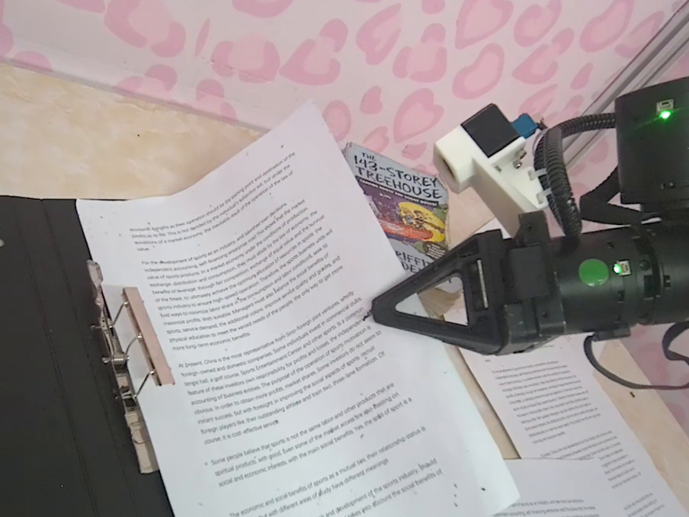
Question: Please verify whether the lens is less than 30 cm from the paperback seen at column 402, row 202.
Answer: no

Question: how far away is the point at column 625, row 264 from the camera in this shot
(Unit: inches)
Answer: 12

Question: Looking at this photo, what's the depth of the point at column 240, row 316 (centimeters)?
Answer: 38

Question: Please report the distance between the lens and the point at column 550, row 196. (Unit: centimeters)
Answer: 32

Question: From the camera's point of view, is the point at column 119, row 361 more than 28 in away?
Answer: no

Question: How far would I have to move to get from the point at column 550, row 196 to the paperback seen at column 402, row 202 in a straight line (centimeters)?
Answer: 27

